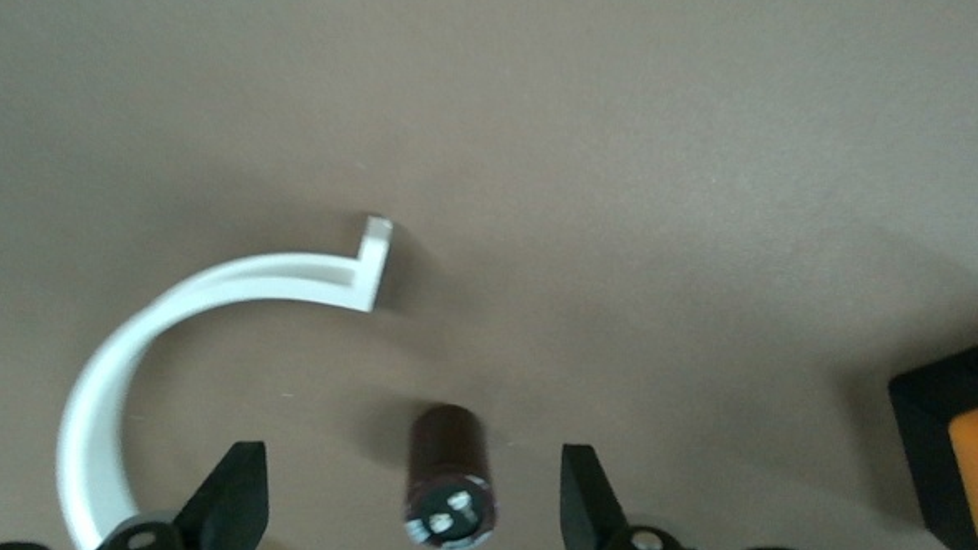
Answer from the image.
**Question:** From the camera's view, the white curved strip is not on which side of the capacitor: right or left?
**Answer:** Right.

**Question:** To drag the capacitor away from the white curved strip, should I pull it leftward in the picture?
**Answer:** No.

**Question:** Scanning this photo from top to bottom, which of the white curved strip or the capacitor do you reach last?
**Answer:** The capacitor.

